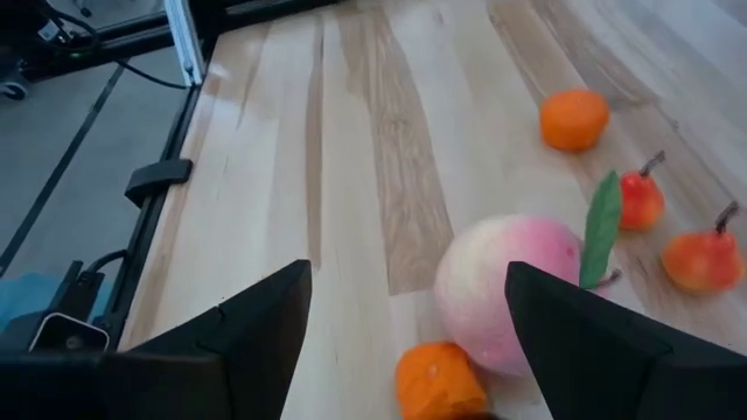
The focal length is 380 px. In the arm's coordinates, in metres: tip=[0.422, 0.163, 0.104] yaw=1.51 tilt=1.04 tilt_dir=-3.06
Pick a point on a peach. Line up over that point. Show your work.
Peach: at (532, 239)
Going straight down, the gripper lands at: (441, 363)
Gap right in the picture ≈ 0.047 m
Gap up in the picture ≈ 0.038 m
Picture right, in the arm's axes = (cos(yaw), sin(yaw)) = (cos(1.51), sin(1.51)) = (0.061, 0.998)
Picture up, in the arm's axes = (-sin(yaw), cos(yaw)) = (-0.998, 0.061)
Move = gap right × picture right + gap up × picture up = 0.047 × (0.061, 0.998) + 0.038 × (-0.998, 0.061) = (-0.035, 0.049) m
Target = tip + move = (0.422, 0.163) + (-0.035, 0.049) = (0.387, 0.212) m
Distance to move = √((-0.035)² + 0.049²) = 0.060 m
Already lined up (within 0.02 m)? 0.060 ≥ 0.02, so no
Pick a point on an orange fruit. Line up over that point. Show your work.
Orange fruit: at (574, 111)
Going straight down, the gripper lands at: (441, 363)
Gap right in the picture ≈ 0.104 m
Gap up in the picture ≈ 0.155 m
Picture right, in the arm's axes = (cos(yaw), sin(yaw)) = (cos(1.51), sin(1.51)) = (0.061, 0.998)
Picture up, in the arm's axes = (-sin(yaw), cos(yaw)) = (-0.998, 0.061)
Move = gap right × picture right + gap up × picture up = 0.104 × (0.061, 0.998) + 0.155 × (-0.998, 0.061) = (-0.148, 0.113) m
Target = tip + move = (0.422, 0.163) + (-0.148, 0.113) = (0.274, 0.276) m
Distance to move = √((-0.148)² + 0.113²) = 0.186 m
Already lined up (within 0.02 m)? 0.186 ≥ 0.02, so no
